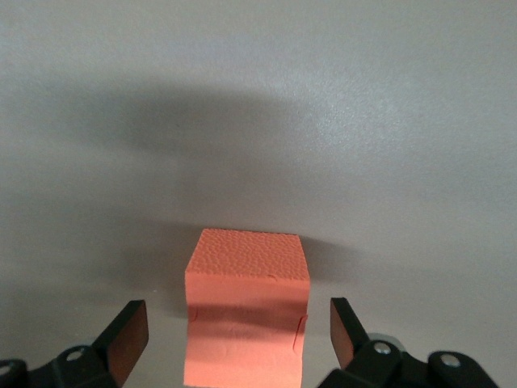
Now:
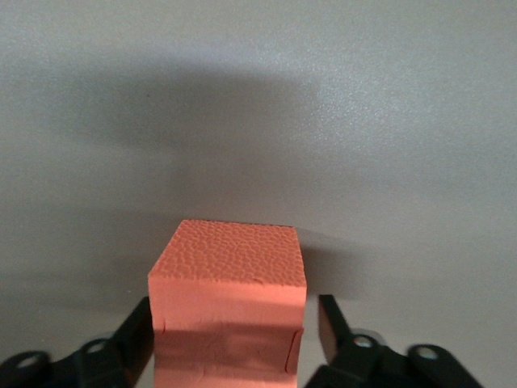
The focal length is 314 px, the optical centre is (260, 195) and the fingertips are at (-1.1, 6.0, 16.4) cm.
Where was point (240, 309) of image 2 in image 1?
[257, 297]
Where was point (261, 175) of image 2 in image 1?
[266, 189]
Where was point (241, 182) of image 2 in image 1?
[249, 195]
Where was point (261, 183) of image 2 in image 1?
[266, 196]
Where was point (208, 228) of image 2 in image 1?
[226, 235]
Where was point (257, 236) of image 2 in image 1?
[267, 242]
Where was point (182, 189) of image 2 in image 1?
[193, 199]
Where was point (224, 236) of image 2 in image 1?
[240, 242]
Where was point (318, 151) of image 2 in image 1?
[317, 171]
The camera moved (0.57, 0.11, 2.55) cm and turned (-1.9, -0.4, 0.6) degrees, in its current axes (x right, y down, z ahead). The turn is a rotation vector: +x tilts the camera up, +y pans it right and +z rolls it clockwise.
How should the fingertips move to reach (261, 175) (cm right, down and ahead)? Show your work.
In image 1: (266, 189)
Lens distortion: small
Without the rotation = (266, 189) rotated by (1.9, 0.4, -0.6) degrees = (268, 178)
Shift in x = 268 − 261 = 7 px, too small to triangulate
Depth ≈ 15.7 cm
Right of the camera = (x − centre x) × depth ÷ focal length = (261 − 260) × 15.7 ÷ 314 = 0.0 cm
Down from the camera = (y − centre y) × depth ÷ focal length = (175 − 195) × 15.7 ÷ 314 = -1.0 cm
Offset = (right, down, depth) − fingertips = (0.0, -1.0, 15.7) − (-1.1, 6.0, 16.4) = (1.1, -7.0, -0.7) cm
If I closed now, would that point be between the fingertips? no
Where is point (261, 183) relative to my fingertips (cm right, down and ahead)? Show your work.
In image 1: (266, 196)
Lens distortion: small
Without the rotation = (266, 196) rotated by (1.9, 0.4, -0.6) degrees = (268, 186)
Shift in x = 268 − 261 = 7 px, too small to triangulate
Depth ≈ 15.8 cm
Right of the camera = (x − centre x) × depth ÷ focal length = (261 − 260) × 15.8 ÷ 314 = 0.1 cm
Down from the camera = (y − centre y) × depth ÷ focal length = (183 − 195) × 15.8 ÷ 314 = -0.6 cm
Offset = (right, down, depth) − fingertips = (0.1, -0.6, 15.8) − (-1.1, 6.0, 16.4) = (1.2, -6.6, -0.6) cm
If I closed now, would that point be between the fingertips? no
